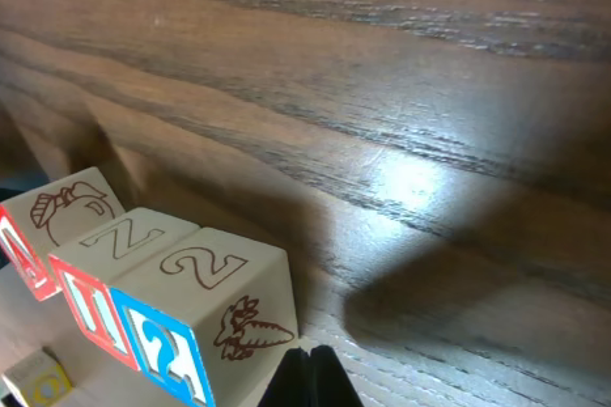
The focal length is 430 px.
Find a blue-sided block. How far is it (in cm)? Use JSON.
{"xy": [164, 342], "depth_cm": 9.0}
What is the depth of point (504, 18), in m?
0.05
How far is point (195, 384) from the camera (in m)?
0.09
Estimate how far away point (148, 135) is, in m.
0.11
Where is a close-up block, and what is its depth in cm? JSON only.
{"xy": [62, 210], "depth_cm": 12.3}
